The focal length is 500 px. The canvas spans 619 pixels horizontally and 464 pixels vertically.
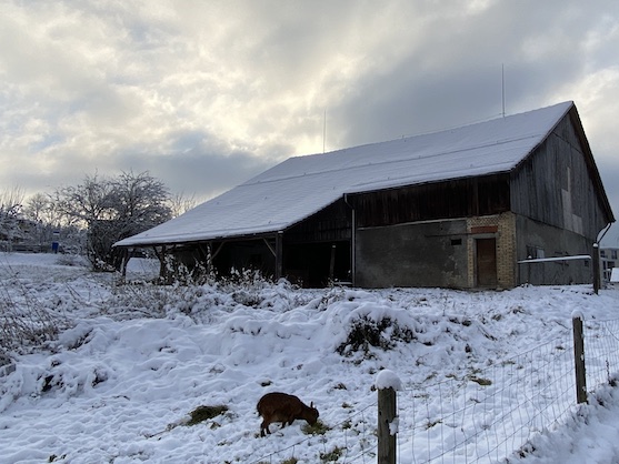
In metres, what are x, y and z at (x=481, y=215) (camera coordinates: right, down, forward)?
(6.01, -0.56, 16.85)

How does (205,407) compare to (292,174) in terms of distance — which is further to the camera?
(292,174)

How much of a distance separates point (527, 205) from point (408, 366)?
11.9m

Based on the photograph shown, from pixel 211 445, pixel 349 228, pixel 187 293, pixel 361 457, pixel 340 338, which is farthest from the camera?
pixel 349 228

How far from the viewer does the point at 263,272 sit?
75.2ft

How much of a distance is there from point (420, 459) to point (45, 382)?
5.59 m

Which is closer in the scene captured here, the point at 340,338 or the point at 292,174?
the point at 340,338

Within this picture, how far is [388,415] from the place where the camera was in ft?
9.69

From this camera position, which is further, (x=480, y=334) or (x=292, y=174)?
(x=292, y=174)

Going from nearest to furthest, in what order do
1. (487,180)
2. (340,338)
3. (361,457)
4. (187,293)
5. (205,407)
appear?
(361,457) < (205,407) < (340,338) < (187,293) < (487,180)

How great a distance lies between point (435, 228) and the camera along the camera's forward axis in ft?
58.7

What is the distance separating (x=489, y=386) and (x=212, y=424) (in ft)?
11.6

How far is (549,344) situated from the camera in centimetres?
891

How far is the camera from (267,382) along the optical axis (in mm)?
7011

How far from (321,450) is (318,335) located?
3775 millimetres

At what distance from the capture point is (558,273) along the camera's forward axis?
62.8 feet

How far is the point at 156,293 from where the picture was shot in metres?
11.0

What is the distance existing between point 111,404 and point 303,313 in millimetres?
3732

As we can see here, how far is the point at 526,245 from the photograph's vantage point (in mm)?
17039

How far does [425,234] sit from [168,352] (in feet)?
39.2

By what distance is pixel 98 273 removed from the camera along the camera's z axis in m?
30.3

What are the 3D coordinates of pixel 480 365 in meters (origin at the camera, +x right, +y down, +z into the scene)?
(2.74, 2.14, 7.73)

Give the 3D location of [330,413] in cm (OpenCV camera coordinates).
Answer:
(26, 213, 582)
